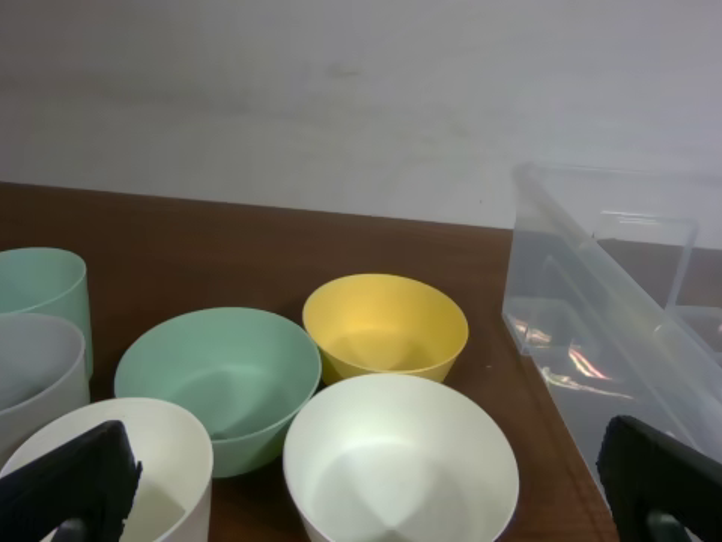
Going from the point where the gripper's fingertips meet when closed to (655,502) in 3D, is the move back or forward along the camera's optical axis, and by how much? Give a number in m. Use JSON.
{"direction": "back", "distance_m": 0.017}

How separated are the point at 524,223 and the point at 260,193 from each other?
0.353 metres

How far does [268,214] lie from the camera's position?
23.83 inches

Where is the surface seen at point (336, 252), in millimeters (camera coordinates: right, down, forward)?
(-27, -20, 533)

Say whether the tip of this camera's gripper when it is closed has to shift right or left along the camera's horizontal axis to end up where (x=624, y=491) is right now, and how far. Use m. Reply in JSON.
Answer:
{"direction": "right", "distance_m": 0.047}

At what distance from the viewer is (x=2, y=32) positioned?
539 mm

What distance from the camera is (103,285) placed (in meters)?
0.446

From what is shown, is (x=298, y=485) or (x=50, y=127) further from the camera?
(x=50, y=127)

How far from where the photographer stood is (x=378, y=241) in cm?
56.3

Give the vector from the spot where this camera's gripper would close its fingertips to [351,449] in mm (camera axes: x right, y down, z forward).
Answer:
(-7, 71, 193)

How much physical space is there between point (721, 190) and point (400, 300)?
30.3 cm

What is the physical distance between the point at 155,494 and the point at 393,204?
1.496 feet

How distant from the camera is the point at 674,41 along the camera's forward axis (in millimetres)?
514

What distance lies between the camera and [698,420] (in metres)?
0.193

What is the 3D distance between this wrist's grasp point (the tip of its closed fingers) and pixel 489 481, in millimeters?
191

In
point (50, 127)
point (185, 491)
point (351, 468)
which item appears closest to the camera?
point (185, 491)

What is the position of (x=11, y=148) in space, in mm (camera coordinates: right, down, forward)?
(-428, -150, 604)

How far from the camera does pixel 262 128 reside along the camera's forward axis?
579 millimetres

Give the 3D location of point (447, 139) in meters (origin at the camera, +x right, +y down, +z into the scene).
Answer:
(0.103, -0.156, 0.575)

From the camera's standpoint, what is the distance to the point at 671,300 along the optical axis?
1.542ft

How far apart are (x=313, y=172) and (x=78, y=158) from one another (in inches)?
11.42

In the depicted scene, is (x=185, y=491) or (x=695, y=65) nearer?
(x=185, y=491)

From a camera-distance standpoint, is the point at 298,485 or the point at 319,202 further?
the point at 319,202

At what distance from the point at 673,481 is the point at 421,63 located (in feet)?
1.747

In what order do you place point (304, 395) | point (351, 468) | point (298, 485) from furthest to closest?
point (304, 395), point (351, 468), point (298, 485)

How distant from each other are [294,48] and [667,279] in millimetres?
451

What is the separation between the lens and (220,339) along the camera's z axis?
346 millimetres
